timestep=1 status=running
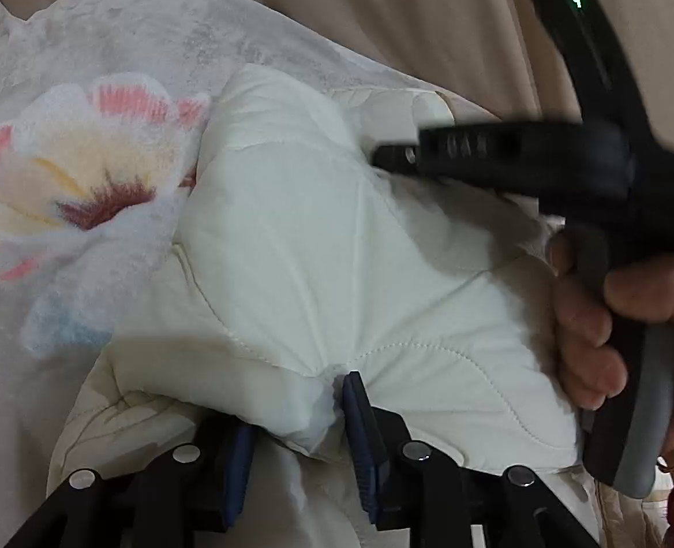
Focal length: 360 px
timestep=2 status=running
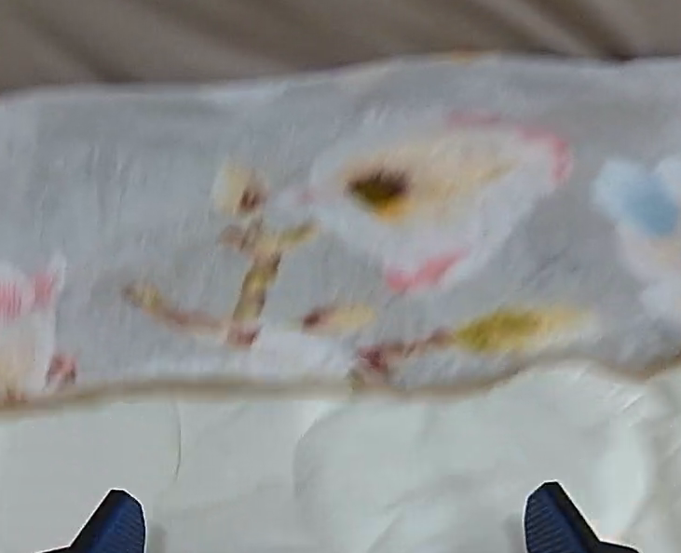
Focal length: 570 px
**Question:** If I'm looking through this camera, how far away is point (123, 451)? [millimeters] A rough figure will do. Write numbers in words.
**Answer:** one hundred ninety-nine millimetres

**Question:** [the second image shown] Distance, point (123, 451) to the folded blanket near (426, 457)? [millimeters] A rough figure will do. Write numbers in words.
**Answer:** one hundred thirteen millimetres

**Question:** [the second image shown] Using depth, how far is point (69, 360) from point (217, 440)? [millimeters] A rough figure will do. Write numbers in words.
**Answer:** ninety millimetres

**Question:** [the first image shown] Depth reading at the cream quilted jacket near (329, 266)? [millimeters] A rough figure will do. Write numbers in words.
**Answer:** one hundred thirty-five millimetres

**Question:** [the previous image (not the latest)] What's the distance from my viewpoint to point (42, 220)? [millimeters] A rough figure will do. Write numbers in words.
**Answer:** one hundred twenty-nine millimetres

